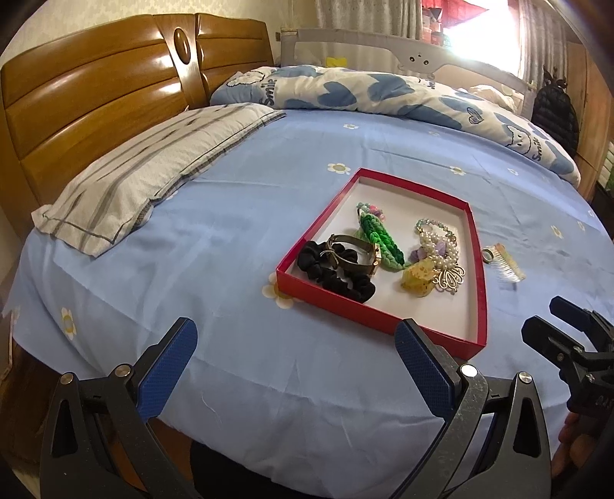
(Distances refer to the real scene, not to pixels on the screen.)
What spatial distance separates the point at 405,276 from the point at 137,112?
0.914 meters

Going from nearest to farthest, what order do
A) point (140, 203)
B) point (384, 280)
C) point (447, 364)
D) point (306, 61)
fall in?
point (447, 364), point (384, 280), point (140, 203), point (306, 61)

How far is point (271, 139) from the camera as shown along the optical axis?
22.54 inches

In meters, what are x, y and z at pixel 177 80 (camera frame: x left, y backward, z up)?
(0.487, -0.685, 0.704)

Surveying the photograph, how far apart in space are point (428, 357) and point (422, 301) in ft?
0.553

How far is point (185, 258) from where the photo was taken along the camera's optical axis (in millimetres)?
270

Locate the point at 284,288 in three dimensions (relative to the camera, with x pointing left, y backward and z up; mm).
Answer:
(11, -226, -34)

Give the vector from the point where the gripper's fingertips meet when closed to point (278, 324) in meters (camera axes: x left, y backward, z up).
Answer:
(0.016, -0.076, -0.030)

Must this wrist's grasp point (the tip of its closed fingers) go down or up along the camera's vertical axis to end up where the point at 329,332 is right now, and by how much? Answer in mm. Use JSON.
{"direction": "down", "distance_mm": 36}

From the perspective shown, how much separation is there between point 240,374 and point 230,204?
260mm

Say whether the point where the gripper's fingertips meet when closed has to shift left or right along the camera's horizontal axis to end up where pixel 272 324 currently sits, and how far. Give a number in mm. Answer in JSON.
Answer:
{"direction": "left", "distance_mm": 21}

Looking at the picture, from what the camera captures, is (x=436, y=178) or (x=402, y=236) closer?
(x=402, y=236)

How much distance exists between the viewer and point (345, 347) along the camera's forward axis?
18.9 centimetres

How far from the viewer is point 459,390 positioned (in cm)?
5.5

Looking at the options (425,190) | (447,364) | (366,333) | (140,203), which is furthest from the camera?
(425,190)

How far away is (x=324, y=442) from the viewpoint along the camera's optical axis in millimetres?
132

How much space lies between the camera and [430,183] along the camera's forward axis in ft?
1.355

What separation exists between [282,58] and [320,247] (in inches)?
69.73

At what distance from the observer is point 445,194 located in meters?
0.344

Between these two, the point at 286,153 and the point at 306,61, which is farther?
the point at 306,61

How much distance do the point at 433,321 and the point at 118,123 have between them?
0.929 metres

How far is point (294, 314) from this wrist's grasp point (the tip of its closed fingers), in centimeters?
8.6

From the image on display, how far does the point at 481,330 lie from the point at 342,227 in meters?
0.215

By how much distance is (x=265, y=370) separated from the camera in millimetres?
176

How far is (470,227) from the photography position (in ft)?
0.953

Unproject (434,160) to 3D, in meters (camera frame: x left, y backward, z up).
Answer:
(-0.351, -0.496, 0.235)
